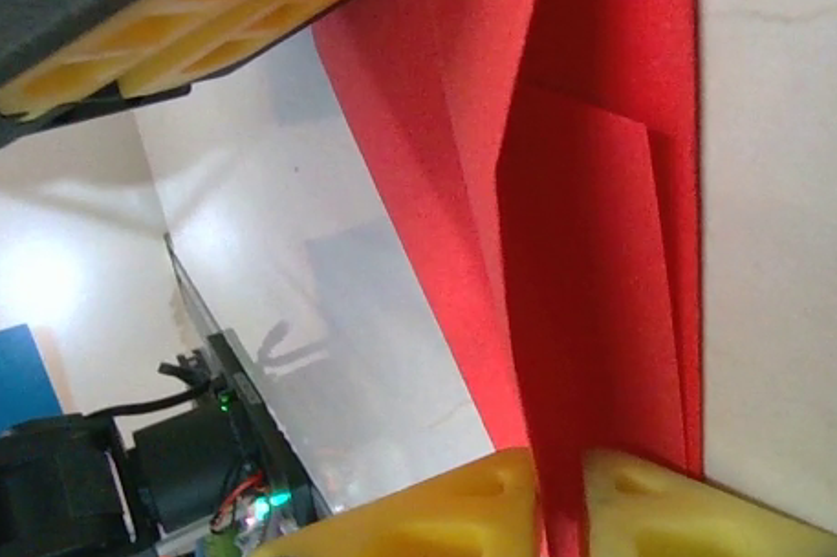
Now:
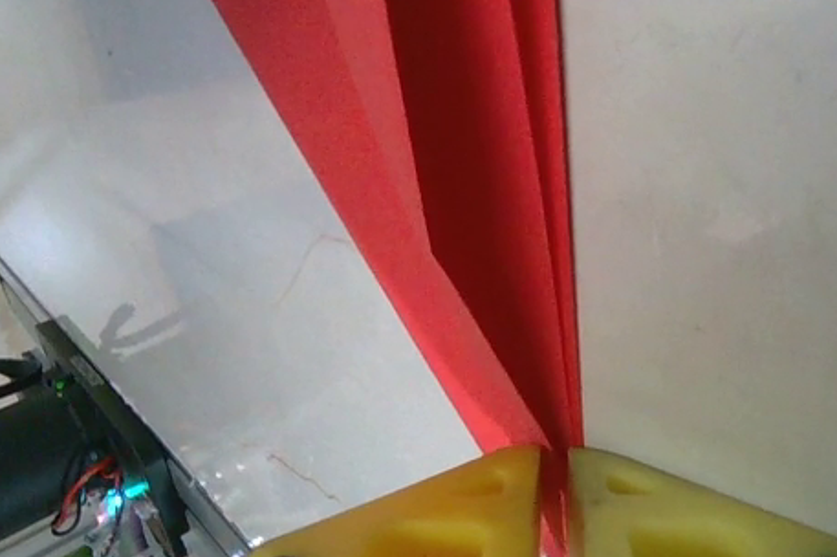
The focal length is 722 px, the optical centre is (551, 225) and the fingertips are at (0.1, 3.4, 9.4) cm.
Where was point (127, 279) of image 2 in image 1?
[282, 297]
